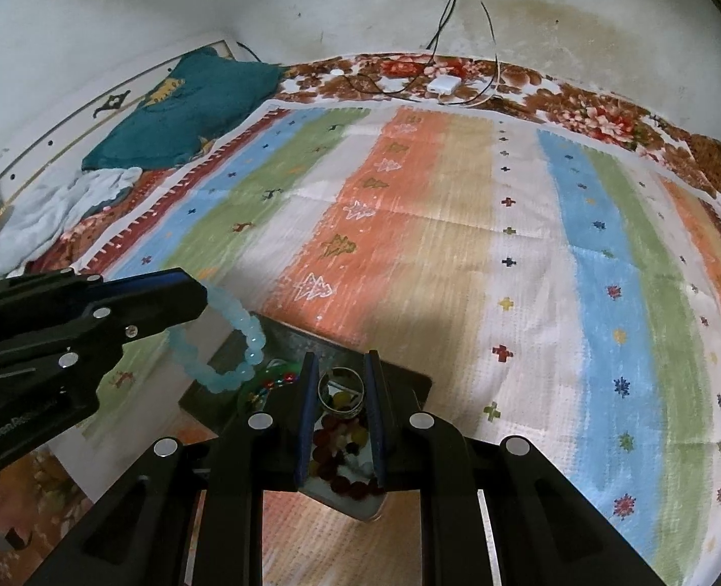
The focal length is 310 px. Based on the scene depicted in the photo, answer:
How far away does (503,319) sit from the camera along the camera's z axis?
27.1 cm

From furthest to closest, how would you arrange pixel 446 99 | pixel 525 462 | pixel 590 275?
1. pixel 446 99
2. pixel 590 275
3. pixel 525 462

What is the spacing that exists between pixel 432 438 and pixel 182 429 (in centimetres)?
23.8

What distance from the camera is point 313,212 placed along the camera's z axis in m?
0.399

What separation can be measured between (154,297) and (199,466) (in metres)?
0.070

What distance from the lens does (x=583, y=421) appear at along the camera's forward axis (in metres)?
0.193

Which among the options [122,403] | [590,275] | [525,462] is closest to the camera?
[525,462]

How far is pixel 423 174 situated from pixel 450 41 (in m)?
0.708

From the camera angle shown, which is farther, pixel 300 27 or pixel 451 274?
pixel 300 27

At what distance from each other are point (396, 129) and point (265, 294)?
0.439 metres

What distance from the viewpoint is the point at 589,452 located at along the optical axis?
0.571ft

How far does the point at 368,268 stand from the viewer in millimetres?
327

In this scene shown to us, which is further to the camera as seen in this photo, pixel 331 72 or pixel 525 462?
pixel 331 72

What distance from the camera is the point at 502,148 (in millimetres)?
491

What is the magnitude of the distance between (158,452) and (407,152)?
0.535 metres

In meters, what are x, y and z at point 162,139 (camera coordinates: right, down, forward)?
(-0.468, -0.369, 0.567)

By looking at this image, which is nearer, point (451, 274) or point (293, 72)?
point (451, 274)

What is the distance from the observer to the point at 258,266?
34.1 centimetres

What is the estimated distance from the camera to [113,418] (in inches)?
8.49

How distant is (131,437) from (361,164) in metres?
0.483

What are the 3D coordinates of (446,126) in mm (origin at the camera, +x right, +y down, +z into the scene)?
(179, -336, 553)

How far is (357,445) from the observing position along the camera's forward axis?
0.208 m

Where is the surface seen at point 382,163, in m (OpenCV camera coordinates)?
(0.037, -0.208, 0.472)
